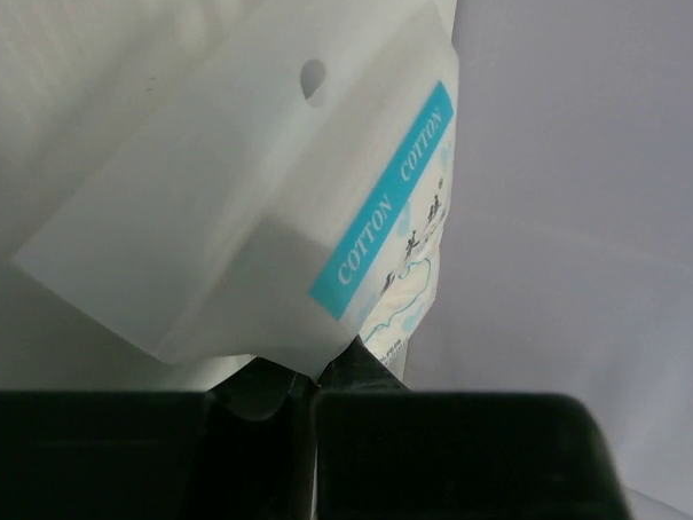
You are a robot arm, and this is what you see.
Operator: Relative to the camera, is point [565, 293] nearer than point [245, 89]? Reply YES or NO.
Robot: NO
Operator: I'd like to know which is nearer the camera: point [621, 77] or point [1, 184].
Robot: point [1, 184]
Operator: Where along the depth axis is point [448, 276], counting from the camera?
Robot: 39 cm
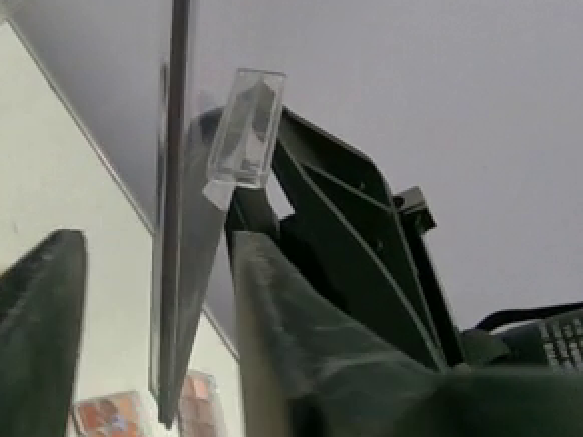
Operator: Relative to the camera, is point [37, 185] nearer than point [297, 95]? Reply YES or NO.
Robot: YES
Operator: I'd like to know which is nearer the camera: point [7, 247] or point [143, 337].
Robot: point [7, 247]
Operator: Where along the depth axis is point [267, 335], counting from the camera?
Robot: 10 cm
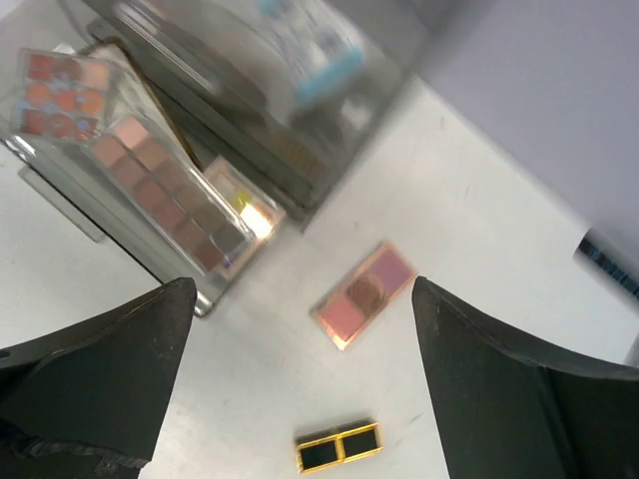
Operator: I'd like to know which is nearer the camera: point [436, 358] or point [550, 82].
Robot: point [436, 358]
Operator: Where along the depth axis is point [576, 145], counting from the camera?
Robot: 37 cm
